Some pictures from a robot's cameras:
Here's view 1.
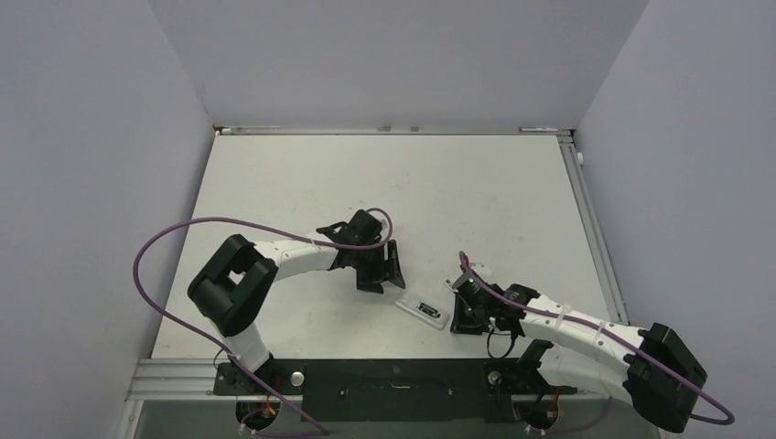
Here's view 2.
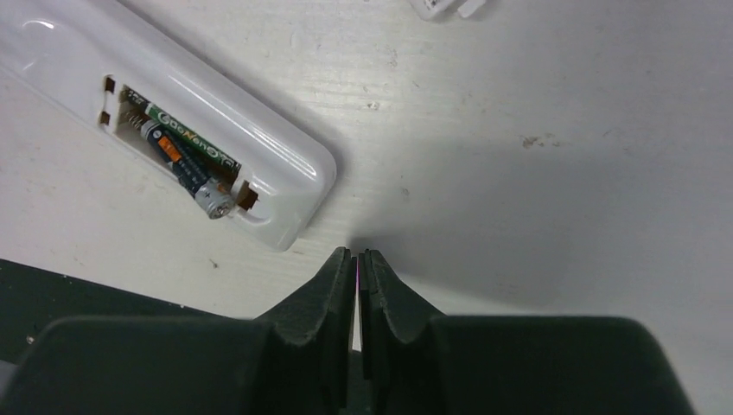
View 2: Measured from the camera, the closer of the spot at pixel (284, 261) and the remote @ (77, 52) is the remote @ (77, 52).
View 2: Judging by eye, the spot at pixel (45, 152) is eighteen centimetres from the camera.
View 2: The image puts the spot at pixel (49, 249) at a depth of twenty-two centimetres.
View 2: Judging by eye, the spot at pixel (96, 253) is twenty-one centimetres from the camera.
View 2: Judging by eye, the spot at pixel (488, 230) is thirteen centimetres from the camera.
